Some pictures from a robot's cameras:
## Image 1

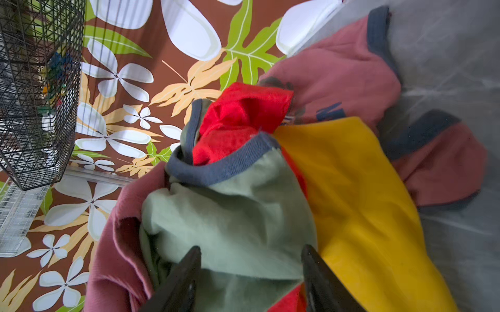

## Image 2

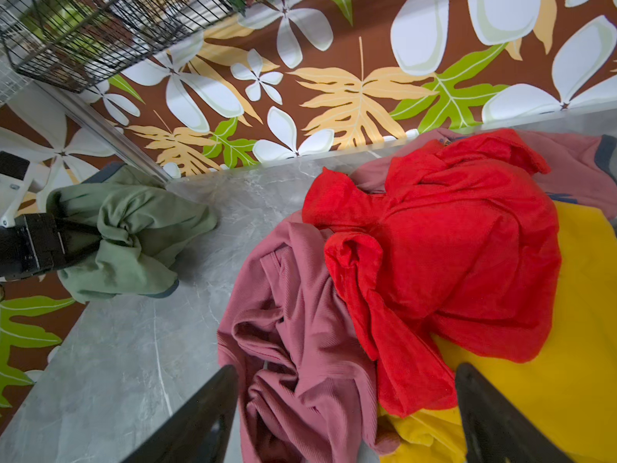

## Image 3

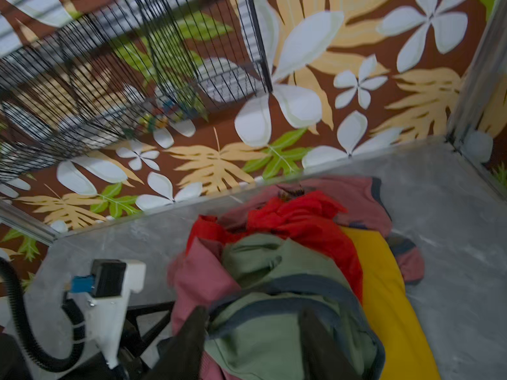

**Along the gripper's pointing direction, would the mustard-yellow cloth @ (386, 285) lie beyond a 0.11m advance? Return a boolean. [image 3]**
true

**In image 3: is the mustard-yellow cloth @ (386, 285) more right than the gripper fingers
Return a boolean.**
true

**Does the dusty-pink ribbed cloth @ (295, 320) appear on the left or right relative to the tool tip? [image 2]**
The side of the gripper that the dusty-pink ribbed cloth @ (295, 320) is on is the left.

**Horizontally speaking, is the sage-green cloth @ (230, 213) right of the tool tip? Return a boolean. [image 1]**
false

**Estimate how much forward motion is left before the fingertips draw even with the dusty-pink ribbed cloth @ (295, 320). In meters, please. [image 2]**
The approach-axis offset between the TCP and the dusty-pink ribbed cloth @ (295, 320) is 0.145m.

